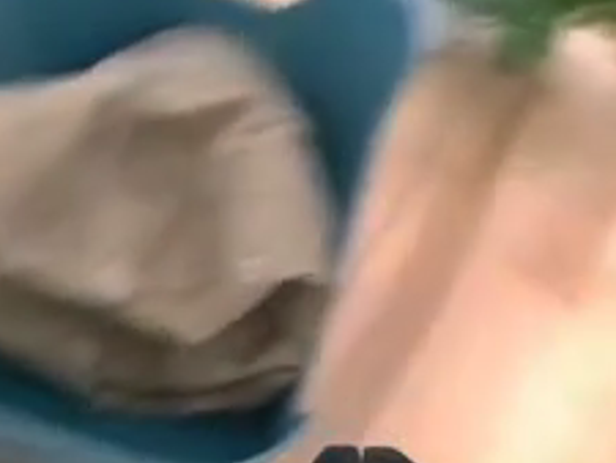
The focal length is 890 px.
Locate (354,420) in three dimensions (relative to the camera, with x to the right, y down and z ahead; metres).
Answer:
(0.022, 0.092, 0.423)

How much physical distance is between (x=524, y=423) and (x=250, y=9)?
9.87 inches

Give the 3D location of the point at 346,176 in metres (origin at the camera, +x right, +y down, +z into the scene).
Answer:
(0.018, -0.026, 0.438)

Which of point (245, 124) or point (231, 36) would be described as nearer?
point (245, 124)

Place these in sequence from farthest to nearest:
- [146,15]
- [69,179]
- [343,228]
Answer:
[146,15], [343,228], [69,179]

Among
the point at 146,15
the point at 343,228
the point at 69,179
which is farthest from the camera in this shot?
the point at 146,15

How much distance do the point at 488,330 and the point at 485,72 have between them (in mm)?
192

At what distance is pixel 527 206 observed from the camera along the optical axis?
0.527 meters

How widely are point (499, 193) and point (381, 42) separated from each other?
0.455 feet

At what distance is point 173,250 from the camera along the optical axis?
1.159 feet

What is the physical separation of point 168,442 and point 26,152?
0.145m

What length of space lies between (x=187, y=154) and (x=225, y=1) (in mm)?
122

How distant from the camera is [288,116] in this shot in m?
0.375

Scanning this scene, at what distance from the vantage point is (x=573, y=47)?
0.618 meters

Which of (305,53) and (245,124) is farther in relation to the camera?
(305,53)

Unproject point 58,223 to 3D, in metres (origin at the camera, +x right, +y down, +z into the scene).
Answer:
(-0.094, -0.003, 0.333)

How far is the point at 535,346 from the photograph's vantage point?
471 mm

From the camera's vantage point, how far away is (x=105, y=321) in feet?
1.172

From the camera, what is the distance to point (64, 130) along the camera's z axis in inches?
13.15

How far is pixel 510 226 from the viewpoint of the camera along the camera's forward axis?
0.516 meters

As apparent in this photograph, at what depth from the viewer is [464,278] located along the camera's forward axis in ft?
1.599

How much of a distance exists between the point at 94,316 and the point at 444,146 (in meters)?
0.264

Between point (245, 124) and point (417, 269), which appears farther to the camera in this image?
point (417, 269)
